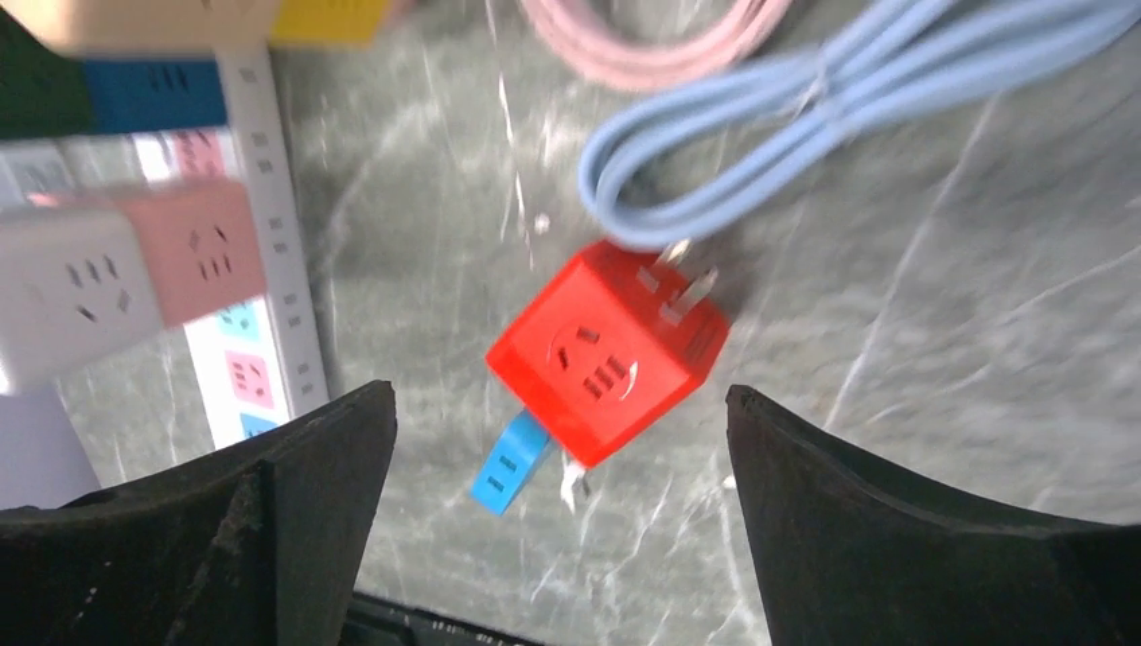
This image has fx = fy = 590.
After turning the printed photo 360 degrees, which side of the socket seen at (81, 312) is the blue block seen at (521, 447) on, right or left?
right
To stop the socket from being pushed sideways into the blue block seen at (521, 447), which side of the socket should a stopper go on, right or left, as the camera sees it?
right
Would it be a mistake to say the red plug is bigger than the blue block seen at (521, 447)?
no
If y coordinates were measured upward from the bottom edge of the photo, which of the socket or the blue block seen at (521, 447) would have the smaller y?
the blue block
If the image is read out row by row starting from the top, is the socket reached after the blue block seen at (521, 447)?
no
